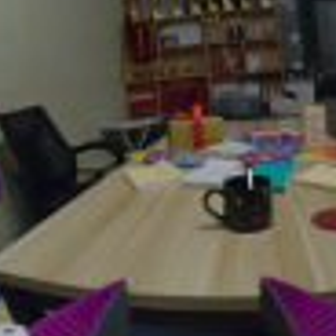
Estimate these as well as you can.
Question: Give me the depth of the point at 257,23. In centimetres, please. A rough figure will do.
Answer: 324 cm

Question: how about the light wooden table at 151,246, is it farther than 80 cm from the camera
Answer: no

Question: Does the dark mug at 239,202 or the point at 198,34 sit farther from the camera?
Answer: the point at 198,34

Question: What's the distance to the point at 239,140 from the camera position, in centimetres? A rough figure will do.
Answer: 123 cm

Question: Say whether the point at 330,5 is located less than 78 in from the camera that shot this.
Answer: no

